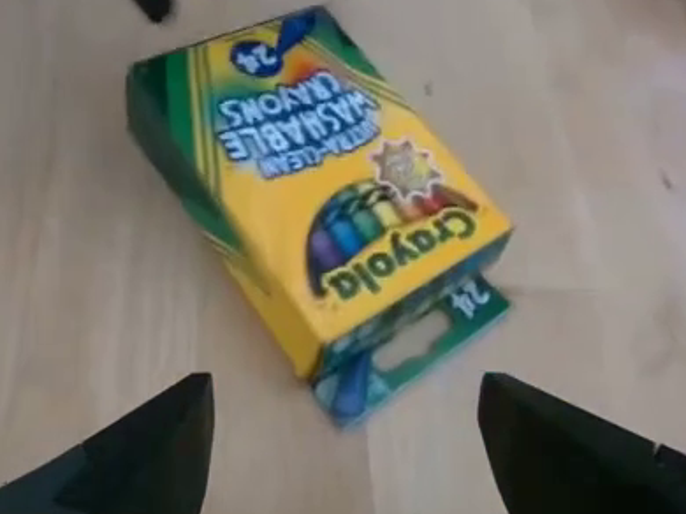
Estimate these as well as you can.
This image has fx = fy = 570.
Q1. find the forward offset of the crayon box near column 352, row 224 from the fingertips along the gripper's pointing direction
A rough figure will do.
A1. Around 5cm to go.

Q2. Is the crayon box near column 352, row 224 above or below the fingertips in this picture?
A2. In the picture, the crayon box near column 352, row 224 is above the fingertips.

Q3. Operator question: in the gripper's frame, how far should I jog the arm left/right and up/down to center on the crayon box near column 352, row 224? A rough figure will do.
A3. You'd move 1cm to the right and 2cm up.

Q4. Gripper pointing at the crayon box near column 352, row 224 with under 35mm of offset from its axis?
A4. yes

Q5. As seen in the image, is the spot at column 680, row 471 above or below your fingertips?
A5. In the image, the spot at column 680, row 471 is below the fingertips.

